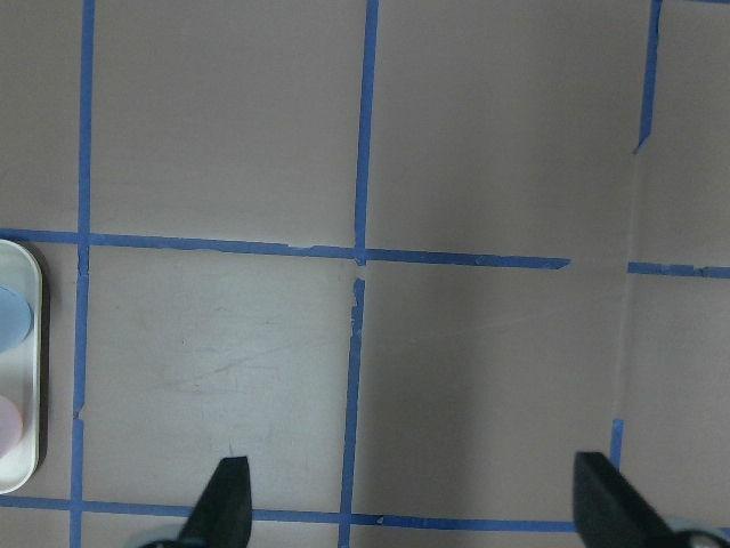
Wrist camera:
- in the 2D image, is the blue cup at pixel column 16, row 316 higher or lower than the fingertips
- higher
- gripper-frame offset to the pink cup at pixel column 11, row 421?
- left by 31.9 cm; down by 10.0 cm; forward by 27.8 cm
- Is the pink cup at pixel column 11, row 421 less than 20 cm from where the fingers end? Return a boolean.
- false
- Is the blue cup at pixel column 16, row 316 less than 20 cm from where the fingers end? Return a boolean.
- false
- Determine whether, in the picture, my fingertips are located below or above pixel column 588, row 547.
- above
